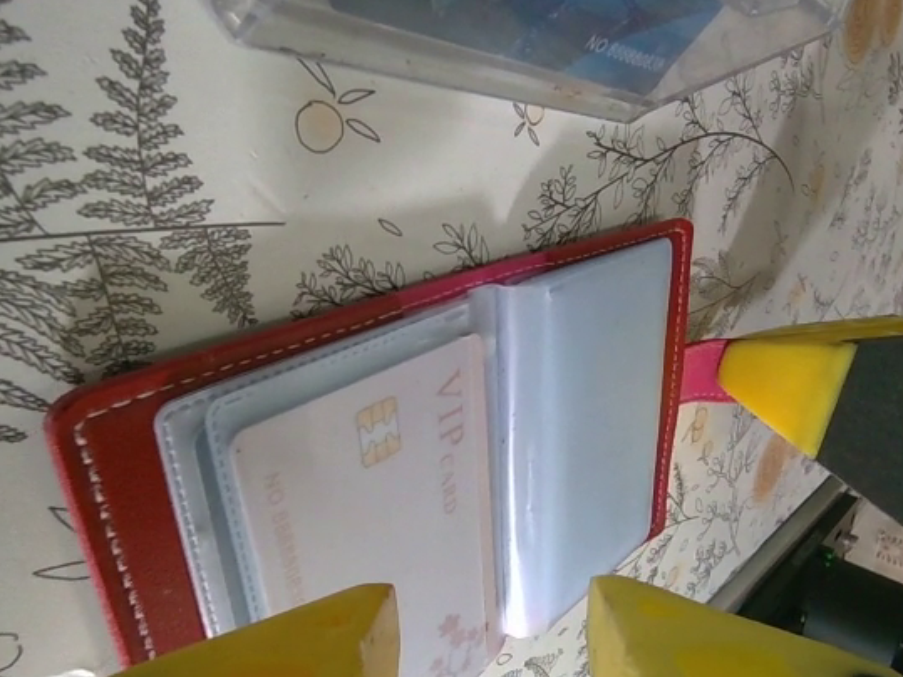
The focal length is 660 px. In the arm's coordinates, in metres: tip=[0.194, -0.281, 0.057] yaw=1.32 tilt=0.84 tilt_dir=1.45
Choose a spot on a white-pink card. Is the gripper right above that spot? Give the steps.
White-pink card: at (384, 525)
Spot straight below the gripper: (347, 523)
Gap right in the picture: about 0.008 m
Gap up in the picture: about -0.004 m
Picture right, in the arm's axes = (cos(yaw), sin(yaw)) = (cos(1.32), sin(1.32)) = (0.248, 0.969)
Picture up, in the arm's axes = (-sin(yaw), cos(yaw)) = (-0.969, 0.248)
Move = gap right * picture right + gap up * picture up = 0.008 * (0.248, 0.969) + (-0.004) * (-0.969, 0.248) = (0.006, 0.007) m
New position = tip + move = (0.194, -0.281) + (0.006, 0.007) = (0.200, -0.274) m
Distance to move = sqrt(0.006^2 + 0.007^2) = 0.009 m
Lined up (within 0.02 m)? 0.009 < 0.02, so yes
